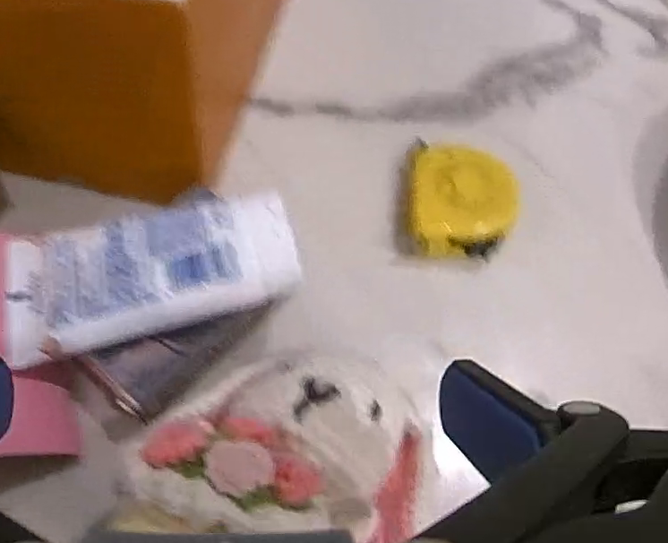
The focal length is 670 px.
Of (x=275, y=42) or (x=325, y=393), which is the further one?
(x=275, y=42)

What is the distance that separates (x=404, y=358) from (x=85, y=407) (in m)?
0.13

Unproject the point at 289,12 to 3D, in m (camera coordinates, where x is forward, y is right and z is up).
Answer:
(0.381, -0.024, 0.155)

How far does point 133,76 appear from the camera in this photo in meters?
0.23

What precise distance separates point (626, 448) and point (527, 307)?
207 mm

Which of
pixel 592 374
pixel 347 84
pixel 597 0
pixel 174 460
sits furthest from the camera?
pixel 597 0

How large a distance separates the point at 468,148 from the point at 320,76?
9.7 centimetres

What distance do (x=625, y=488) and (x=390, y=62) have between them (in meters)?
0.31

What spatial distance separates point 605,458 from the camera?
82 mm

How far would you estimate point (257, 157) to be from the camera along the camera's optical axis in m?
0.32

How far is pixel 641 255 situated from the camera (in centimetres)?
31.1

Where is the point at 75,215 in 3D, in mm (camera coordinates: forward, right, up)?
(294, -119, 25)

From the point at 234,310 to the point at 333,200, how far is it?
0.276 ft

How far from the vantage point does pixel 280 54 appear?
36.0cm

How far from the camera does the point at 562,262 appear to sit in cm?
30.4

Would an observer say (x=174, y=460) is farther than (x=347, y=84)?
No

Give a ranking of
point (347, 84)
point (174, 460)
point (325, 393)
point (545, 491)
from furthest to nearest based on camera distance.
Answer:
point (347, 84)
point (325, 393)
point (174, 460)
point (545, 491)

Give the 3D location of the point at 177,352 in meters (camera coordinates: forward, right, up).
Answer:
(0.242, -0.057, -0.030)

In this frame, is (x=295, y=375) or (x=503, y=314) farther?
(x=503, y=314)

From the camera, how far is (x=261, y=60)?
0.35m

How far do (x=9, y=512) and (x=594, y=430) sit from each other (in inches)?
8.57

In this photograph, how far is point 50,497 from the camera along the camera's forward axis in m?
0.23

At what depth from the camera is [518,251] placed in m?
0.31
